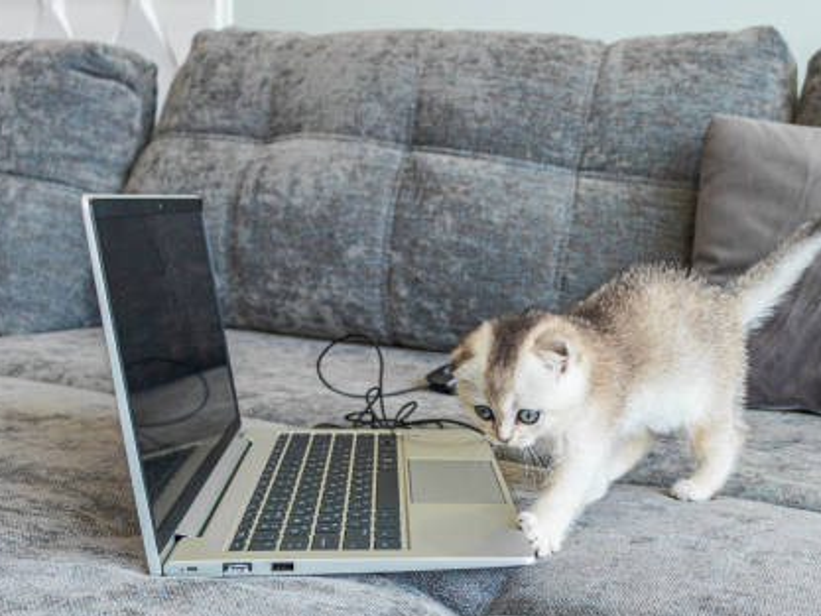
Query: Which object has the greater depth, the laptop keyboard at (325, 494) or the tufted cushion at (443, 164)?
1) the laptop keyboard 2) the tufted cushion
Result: 2
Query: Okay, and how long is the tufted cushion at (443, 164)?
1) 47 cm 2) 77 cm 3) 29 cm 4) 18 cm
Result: 2
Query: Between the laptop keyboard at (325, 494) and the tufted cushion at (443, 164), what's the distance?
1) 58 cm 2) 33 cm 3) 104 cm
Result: 1
